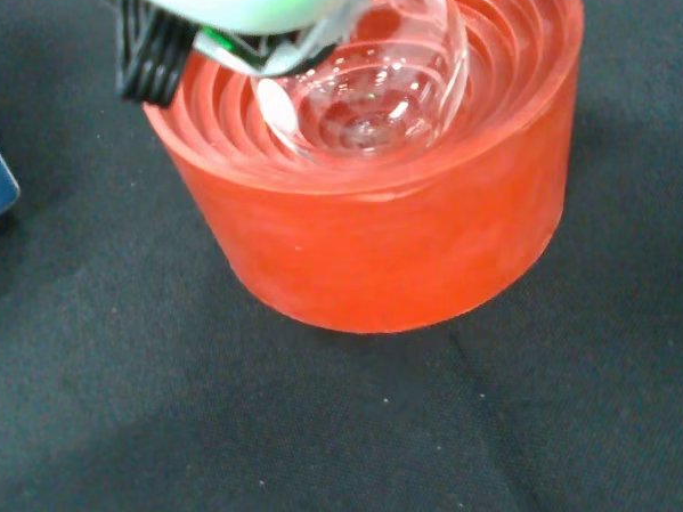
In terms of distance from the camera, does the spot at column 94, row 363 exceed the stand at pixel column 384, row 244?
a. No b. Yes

b.

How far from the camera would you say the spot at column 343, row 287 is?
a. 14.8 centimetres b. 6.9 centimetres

a.

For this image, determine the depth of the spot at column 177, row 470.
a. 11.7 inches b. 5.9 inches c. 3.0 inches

b.

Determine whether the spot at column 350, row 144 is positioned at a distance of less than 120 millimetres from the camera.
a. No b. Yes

a.

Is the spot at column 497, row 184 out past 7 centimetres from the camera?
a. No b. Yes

b.

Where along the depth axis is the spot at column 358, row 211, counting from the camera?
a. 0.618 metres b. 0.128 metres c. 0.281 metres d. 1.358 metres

b.

